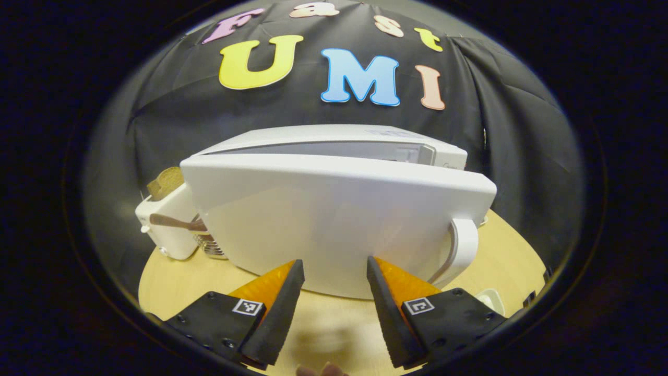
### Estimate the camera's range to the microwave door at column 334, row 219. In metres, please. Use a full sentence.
The distance from the camera to the microwave door at column 334, row 219 comes out to 0.130 meters.

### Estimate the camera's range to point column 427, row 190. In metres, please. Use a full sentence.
The distance from the camera to point column 427, row 190 comes out to 0.100 meters.

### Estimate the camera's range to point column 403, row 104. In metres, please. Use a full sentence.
The distance from the camera to point column 403, row 104 comes out to 0.644 meters.

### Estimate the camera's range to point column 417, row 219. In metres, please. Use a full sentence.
The distance from the camera to point column 417, row 219 comes out to 0.113 meters.

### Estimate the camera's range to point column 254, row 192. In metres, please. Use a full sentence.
The distance from the camera to point column 254, row 192 comes out to 0.133 meters.

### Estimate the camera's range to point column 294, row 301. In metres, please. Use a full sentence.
The distance from the camera to point column 294, row 301 comes out to 0.097 meters.

